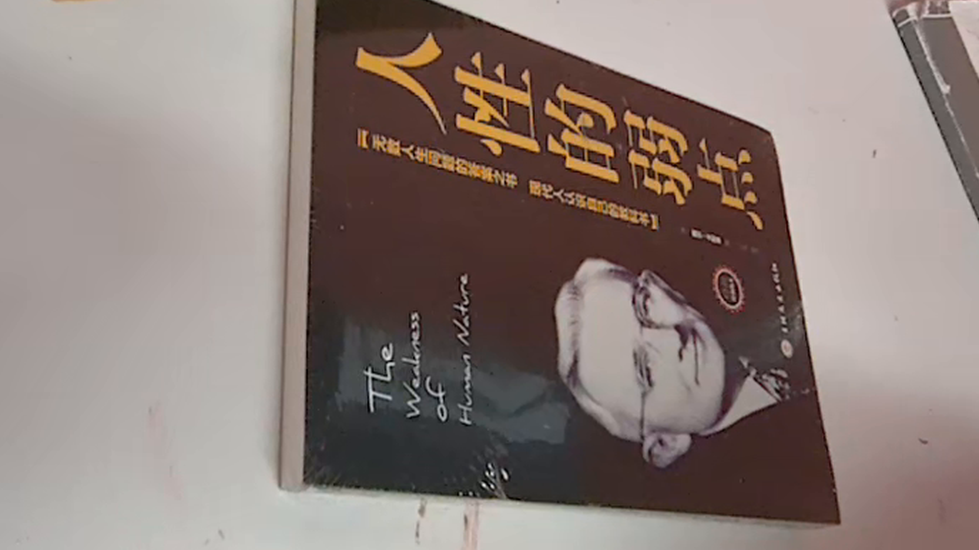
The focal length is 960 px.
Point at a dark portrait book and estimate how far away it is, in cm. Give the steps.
Position in the image: (546, 329)
Opposite edges: (550, 501), (581, 61)
Size in pixels = sqrt((581 - 550)**2 + (501 - 61)**2) = 441 px
Real size ~ 14.4 cm
Depth = focal length * real size / size in pixels = 960 * 14.4 / 441 = 31.3 cm
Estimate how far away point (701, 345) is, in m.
0.326
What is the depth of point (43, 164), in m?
0.234
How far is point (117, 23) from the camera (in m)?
0.257
